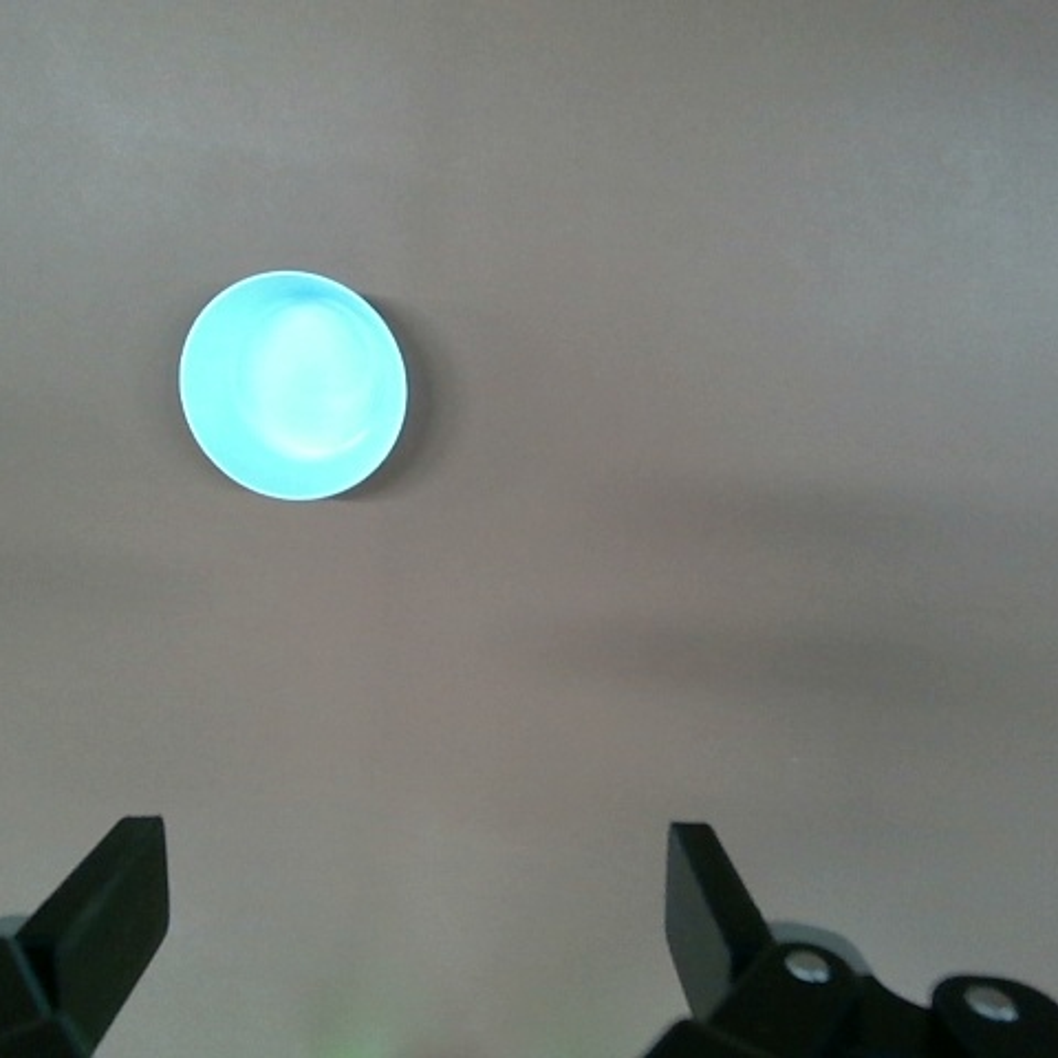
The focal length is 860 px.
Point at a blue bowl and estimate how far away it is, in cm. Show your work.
Pixel: (294, 389)
Opposite edges: (179, 385), (406, 385)
Size in the image = 406 − 179 = 227 px
Real size ≈ 12.0 cm
Depth = focal length × real size / size in the image = 860 × 12.0 / 227 = 45.5 cm
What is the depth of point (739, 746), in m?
0.546
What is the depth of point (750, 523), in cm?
50.6
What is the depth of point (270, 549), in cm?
51.8
